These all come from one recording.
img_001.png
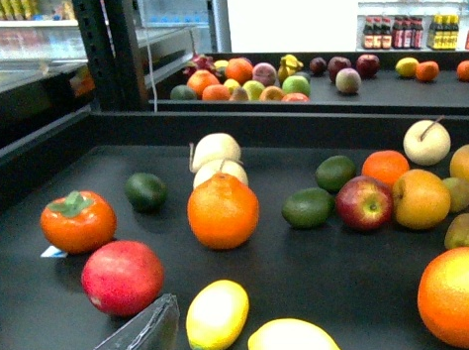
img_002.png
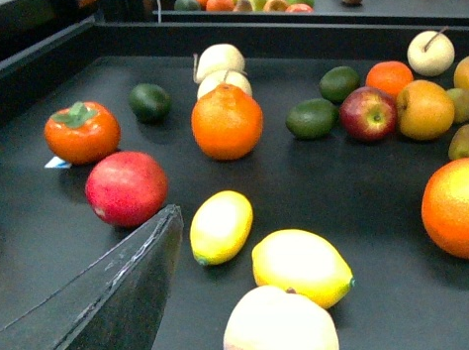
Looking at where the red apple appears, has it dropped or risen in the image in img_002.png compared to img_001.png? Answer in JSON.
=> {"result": "risen"}
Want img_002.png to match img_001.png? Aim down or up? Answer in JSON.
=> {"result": "up"}
